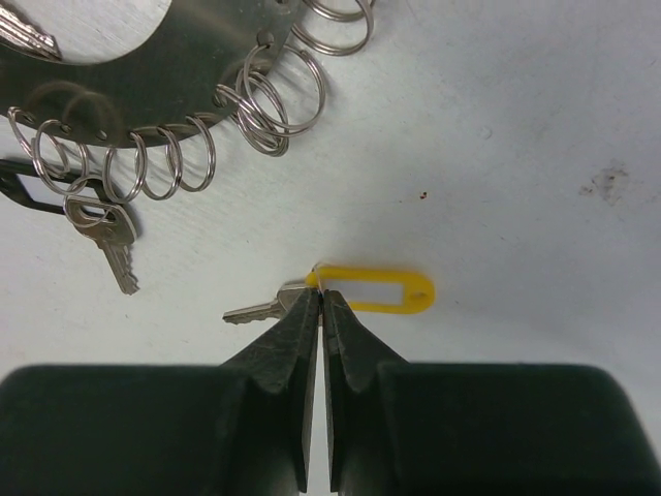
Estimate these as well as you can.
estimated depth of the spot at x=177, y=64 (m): 0.108
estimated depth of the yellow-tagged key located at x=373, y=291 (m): 0.154
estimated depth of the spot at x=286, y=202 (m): 0.135
